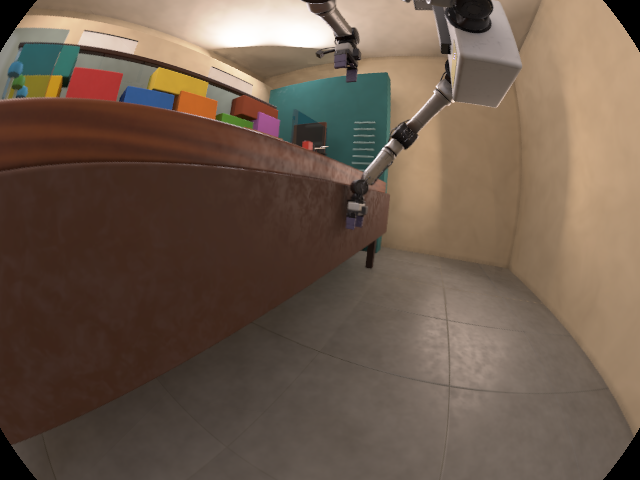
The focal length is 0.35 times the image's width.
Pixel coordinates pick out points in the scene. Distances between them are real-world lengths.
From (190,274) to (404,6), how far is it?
307.5 centimetres

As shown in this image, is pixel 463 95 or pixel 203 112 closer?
pixel 463 95

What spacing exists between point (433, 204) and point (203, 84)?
2969 mm

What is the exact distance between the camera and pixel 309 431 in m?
0.520

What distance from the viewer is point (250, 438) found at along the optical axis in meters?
0.464

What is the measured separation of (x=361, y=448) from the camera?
455mm

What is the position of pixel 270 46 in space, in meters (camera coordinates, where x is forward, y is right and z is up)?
(2.448, -0.754, 2.946)

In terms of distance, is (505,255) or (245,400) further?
(505,255)

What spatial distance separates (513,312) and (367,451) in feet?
5.082

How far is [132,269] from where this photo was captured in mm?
253

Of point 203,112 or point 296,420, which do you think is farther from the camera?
point 203,112

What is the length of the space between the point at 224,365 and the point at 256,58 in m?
4.138

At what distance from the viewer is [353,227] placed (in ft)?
3.110

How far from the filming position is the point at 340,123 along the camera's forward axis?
2653 millimetres

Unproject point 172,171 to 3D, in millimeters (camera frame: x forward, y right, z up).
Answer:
(293, -236, 110)

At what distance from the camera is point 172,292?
324 millimetres

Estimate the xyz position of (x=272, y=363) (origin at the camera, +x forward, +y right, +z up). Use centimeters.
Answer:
(83.0, -20.0, -52.1)

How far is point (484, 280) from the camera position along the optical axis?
74.29 inches

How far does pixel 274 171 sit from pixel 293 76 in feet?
12.738

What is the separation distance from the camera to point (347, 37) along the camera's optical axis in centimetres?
55.0

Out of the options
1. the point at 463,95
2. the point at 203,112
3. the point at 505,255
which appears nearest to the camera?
the point at 463,95

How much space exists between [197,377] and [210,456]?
0.354 meters

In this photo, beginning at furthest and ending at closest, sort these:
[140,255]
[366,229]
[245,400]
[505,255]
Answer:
[505,255] → [366,229] → [245,400] → [140,255]
